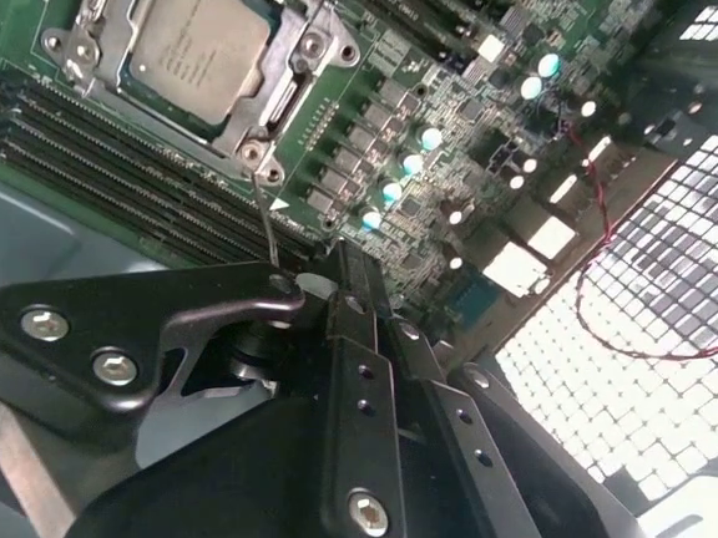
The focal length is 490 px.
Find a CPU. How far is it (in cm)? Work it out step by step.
Location: (202, 44)
Endpoints: (145, 23), (251, 76)
Size in pixels = √((251 − 145)² + (76 − 23)²) = 119 px
Physical size ≈ 4.1 cm
Distance = focal length × physical size ÷ size in pixels = 490 × 4.1 ÷ 119 = 16.9 cm
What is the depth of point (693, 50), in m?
0.17
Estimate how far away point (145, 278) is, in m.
0.09
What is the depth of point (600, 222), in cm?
19.6
